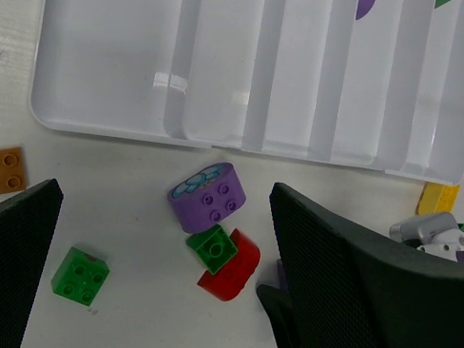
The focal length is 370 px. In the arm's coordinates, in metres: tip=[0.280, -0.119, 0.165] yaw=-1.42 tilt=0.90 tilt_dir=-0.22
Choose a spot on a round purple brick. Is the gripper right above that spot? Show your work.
Round purple brick: pixel (206, 195)
Going straight down, the gripper lands at: (90, 154)
Error right in the image ~ 0.082 m
Error up in the image ~ -0.032 m
Image right, in the arm's axes = (cos(yaw), sin(yaw)) = (cos(-1.42), sin(-1.42)) = (0.150, -0.989)
Image up, in the arm's axes = (-sin(yaw), cos(yaw)) = (0.989, 0.150)
Move = error right * image right + error up * image up = 0.082 * (0.150, -0.989) + (-0.032) * (0.989, 0.150) = (-0.019, -0.086) m
Target = tip + move = (0.280, -0.119) + (-0.019, -0.086) = (0.261, -0.205) m
Length of the move = sqrt((-0.019)**2 + (-0.086)**2) = 0.088 m
Lined up (within 0.02 m)? 0.088 >= 0.02, so no
